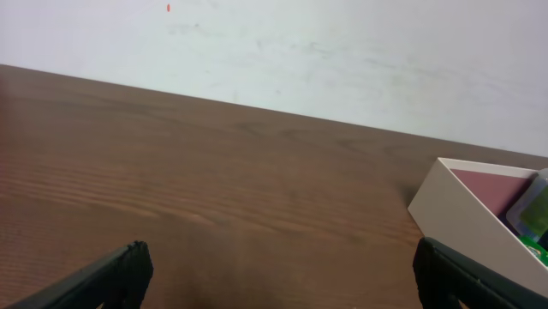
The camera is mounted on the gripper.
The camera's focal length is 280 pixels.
Counting only the direction the gripper points, the box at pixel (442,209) is ahead of the jaw tips by 201 mm.
Aligning the TCP with the box requires a shift to the right.
